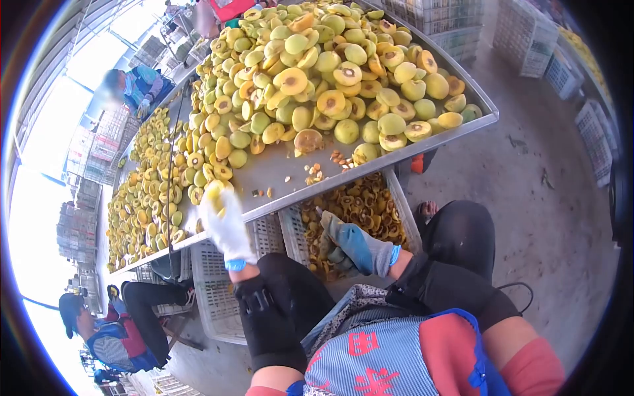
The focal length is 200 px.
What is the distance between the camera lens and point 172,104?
3.353 ft

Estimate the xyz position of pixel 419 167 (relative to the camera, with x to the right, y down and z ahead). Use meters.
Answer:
(0.396, -0.105, 0.708)

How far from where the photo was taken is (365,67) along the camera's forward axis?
42.3 cm

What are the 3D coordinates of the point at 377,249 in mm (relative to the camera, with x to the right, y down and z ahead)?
(94, 83, 295)

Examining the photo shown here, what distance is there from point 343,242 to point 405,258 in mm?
103

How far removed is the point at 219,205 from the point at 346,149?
0.30m

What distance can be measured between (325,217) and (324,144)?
0.713 ft

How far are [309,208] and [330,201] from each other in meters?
0.08

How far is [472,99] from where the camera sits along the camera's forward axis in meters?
0.34

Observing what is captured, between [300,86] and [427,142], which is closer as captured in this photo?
[427,142]

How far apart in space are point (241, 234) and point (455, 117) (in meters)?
0.46

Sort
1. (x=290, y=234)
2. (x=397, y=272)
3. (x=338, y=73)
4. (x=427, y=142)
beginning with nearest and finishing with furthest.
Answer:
(x=397, y=272) < (x=427, y=142) < (x=338, y=73) < (x=290, y=234)

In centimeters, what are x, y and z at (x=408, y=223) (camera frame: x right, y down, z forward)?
(23.8, 7.3, 48.3)

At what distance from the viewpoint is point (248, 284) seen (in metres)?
0.31

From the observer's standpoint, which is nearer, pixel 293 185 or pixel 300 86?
pixel 300 86

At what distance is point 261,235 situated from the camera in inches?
27.57

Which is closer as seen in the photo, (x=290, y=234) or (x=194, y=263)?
(x=290, y=234)

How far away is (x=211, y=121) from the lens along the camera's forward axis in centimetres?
55.1

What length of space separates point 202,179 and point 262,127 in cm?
27.0

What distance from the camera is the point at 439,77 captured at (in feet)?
1.19

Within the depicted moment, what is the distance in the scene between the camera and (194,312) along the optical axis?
974 millimetres

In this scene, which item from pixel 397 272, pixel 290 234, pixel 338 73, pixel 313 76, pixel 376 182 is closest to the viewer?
pixel 397 272

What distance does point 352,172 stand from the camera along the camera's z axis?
14.93 inches
